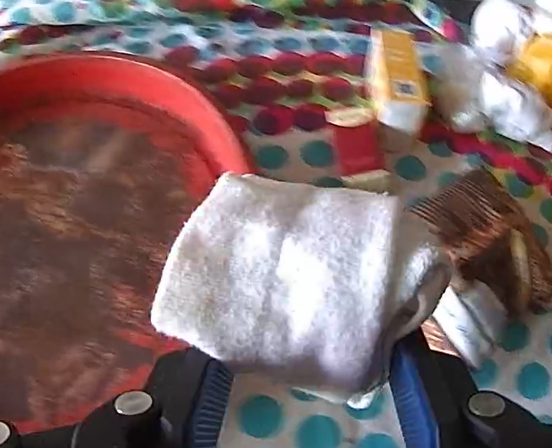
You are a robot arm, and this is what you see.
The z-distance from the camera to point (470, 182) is 29 cm.
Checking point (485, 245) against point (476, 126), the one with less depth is point (485, 245).
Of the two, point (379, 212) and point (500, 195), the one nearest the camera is point (379, 212).
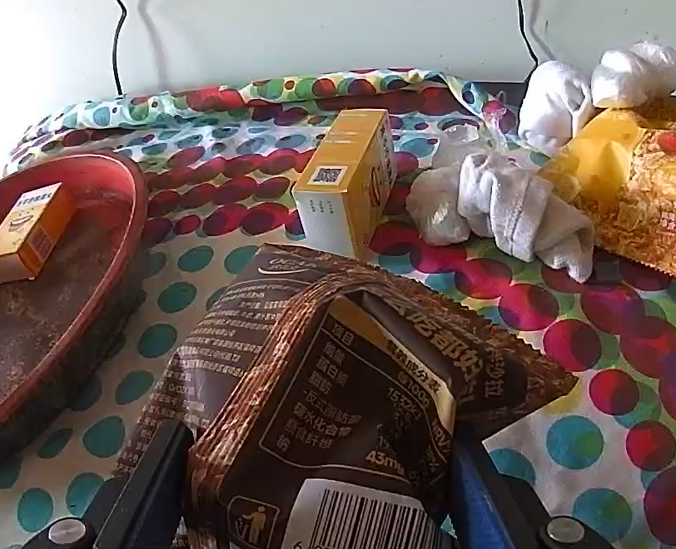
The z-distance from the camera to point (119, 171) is 38 cm.
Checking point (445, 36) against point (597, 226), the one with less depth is point (597, 226).
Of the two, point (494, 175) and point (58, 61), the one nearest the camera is point (494, 175).
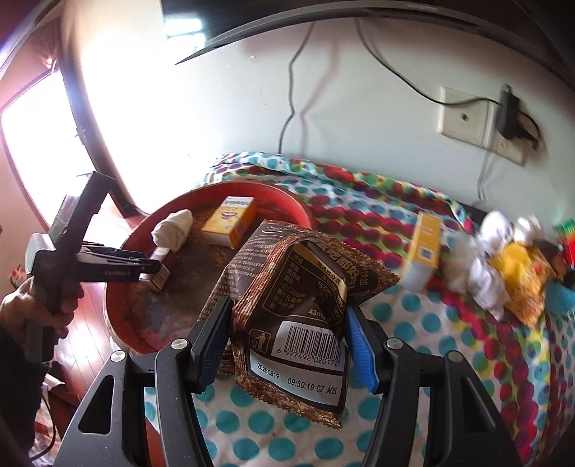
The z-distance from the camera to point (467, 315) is 18 cm.
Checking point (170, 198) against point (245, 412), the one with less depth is point (245, 412).
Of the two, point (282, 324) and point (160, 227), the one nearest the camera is point (282, 324).
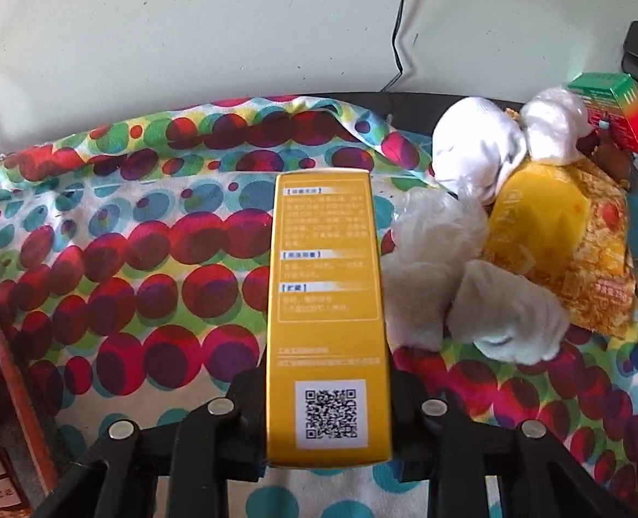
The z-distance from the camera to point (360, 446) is 7 cm.
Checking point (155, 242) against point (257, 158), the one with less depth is point (155, 242).
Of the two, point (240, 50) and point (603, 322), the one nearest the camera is point (603, 322).
